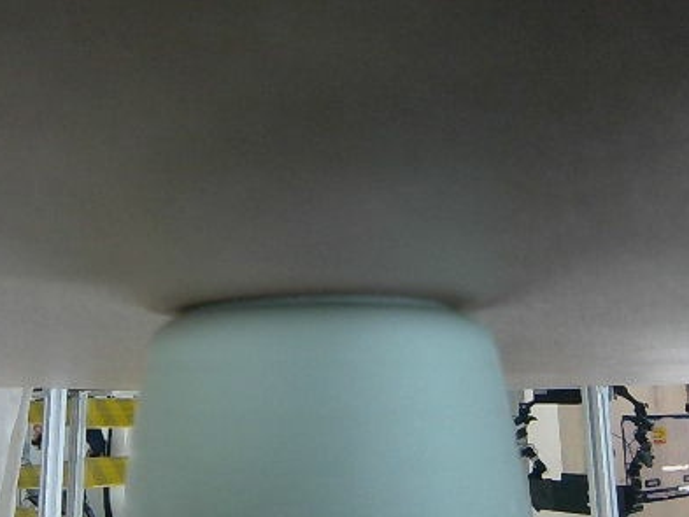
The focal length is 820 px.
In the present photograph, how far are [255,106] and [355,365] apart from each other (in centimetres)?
5.9

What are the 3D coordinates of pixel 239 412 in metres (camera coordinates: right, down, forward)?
(-0.013, 0.019, 0.098)

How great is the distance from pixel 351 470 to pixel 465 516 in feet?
0.048

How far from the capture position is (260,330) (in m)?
0.104

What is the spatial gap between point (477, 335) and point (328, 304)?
23 millimetres

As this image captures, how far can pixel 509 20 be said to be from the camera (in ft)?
0.131

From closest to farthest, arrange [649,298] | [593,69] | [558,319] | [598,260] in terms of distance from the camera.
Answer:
[593,69], [598,260], [649,298], [558,319]

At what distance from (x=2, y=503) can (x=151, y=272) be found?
4.321 feet

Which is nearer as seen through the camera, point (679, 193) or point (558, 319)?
point (679, 193)

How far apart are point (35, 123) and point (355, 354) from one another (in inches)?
2.38

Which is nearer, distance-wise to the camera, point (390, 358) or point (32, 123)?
point (32, 123)

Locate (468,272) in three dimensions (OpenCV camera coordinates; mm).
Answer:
(14, 2, 97)

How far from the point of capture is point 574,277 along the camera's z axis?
0.106m

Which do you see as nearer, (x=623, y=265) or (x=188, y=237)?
(x=188, y=237)

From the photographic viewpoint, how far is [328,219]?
0.233ft

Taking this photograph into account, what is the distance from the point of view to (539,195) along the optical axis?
2.60 inches

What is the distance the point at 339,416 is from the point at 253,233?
0.031 metres

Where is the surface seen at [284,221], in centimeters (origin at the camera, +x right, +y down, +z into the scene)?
(-0.5, -0.3, 7.1)

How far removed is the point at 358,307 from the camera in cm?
10.7

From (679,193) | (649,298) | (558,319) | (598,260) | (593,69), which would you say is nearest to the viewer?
(593,69)

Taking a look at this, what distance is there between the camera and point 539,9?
4.0 centimetres

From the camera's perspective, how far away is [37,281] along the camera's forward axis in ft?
0.326

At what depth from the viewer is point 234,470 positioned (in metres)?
0.095
